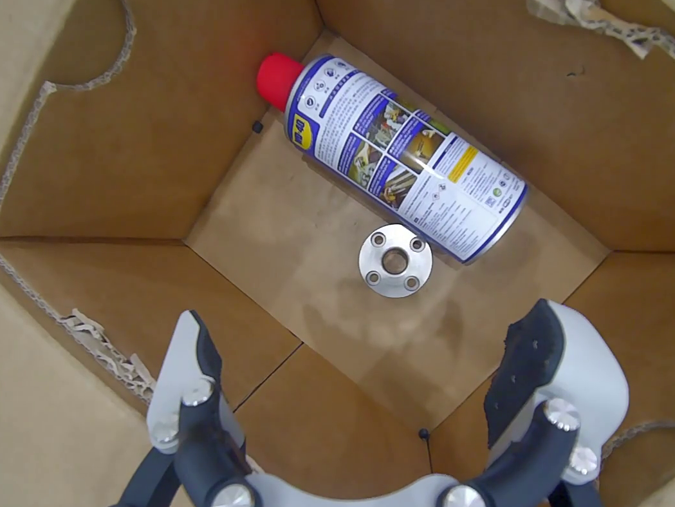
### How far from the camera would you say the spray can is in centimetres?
Approximately 18.5cm

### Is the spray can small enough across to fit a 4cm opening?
No

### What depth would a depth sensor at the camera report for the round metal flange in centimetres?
Approximately 26.1cm

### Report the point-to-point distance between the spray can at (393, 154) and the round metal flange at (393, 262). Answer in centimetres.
Approximately 9.5cm

